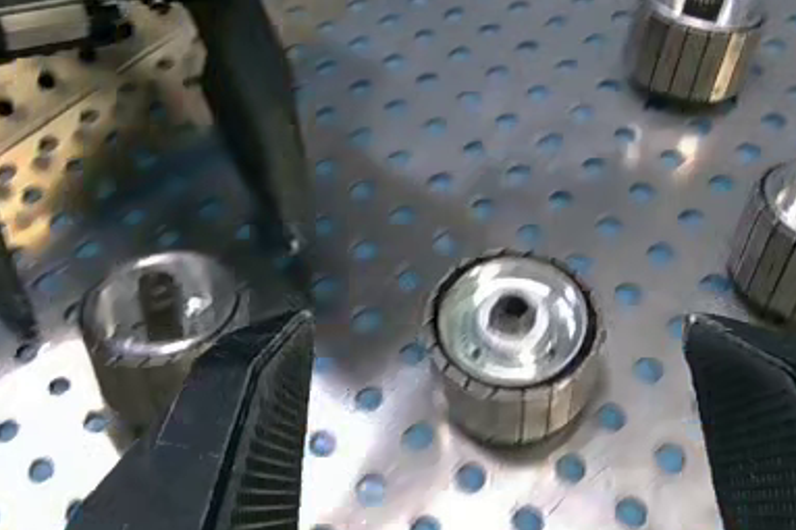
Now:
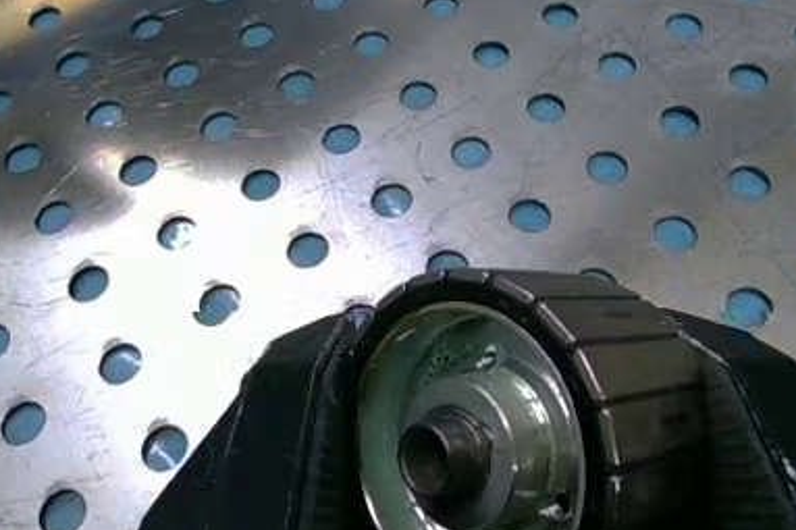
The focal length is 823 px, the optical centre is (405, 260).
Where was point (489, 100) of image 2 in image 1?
[449, 210]
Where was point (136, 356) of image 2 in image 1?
hidden
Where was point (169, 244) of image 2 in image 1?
hidden
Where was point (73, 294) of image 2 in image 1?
hidden
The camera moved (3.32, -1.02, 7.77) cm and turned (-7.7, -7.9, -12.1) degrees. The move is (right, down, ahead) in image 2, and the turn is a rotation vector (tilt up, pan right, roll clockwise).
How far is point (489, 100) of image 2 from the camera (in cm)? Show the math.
Same point in image 1: (449, 210)
Lens distortion: small
With the camera's turn undone = (449, 210) rotated by (7.7, 7.9, 12.1) degrees = (587, 119)
Disparity in x = 587 − 489 = 98 px
Pixels from centre = 587 − 405 = 182 px
Depth = (focal length × move right − pixels from centre × move ahead) / disparity = (823 × 3.32 − 182 × 7.77) / 98 = (2732.36 − 1414.14) / 98 = 1318.22 / 98 = 13.5 cm
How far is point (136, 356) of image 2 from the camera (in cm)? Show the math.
Same point in image 1: hidden, so can't triangulate
Estimated depth ≈ 11.2 cm
